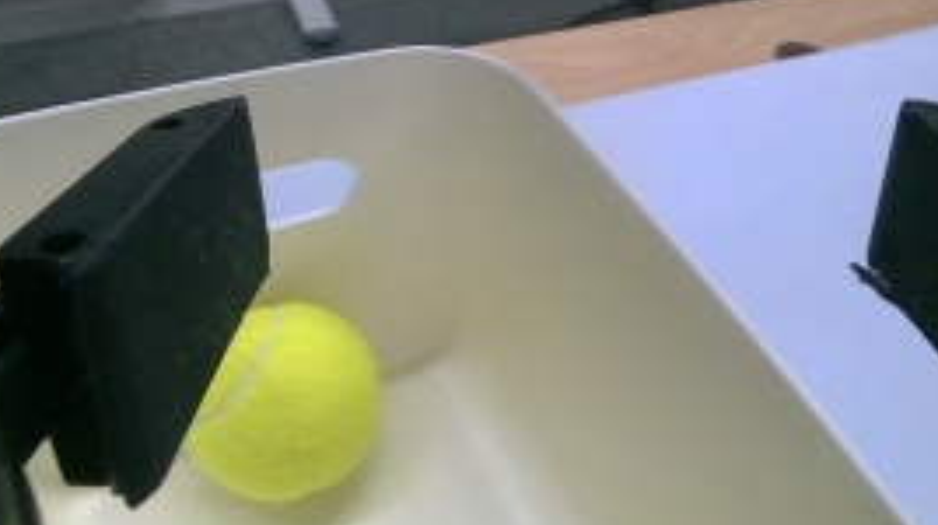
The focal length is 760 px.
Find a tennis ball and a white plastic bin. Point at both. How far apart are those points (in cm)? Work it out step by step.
Tennis ball: pixel (281, 432), depth ≈ 24.4 cm
White plastic bin: pixel (610, 477), depth ≈ 24.4 cm
Gap across the image ≈ 10.7 cm
Depth gap = 24.4 - 24.4 = 0.0 cm
Straight-line distance = √(gap across the image² + depth gap²) = √(10.7² + 0.0²) = 10.7 cm
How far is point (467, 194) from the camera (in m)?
0.267
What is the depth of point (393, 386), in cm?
31.5
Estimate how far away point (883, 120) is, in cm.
49.9
